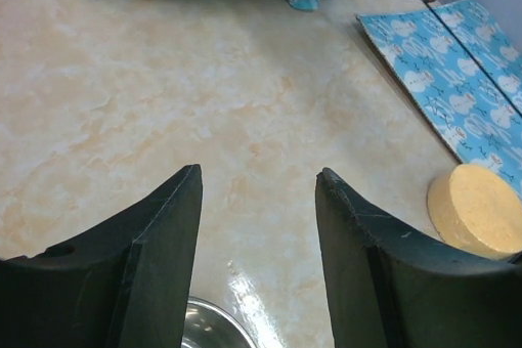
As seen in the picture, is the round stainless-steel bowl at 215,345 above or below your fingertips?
below
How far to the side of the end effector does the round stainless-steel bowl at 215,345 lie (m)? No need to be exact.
left: 0.03 m
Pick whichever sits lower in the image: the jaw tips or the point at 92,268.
the point at 92,268
